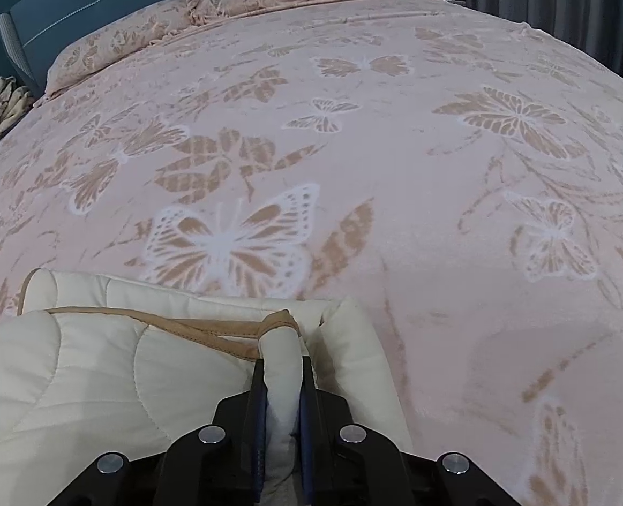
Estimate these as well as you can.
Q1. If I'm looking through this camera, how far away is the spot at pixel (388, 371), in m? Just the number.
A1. 0.111

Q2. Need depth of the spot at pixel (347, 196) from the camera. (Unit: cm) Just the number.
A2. 19.1

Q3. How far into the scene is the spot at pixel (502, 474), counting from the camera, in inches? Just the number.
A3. 3.3

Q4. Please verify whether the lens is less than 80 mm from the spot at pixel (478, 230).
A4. nope

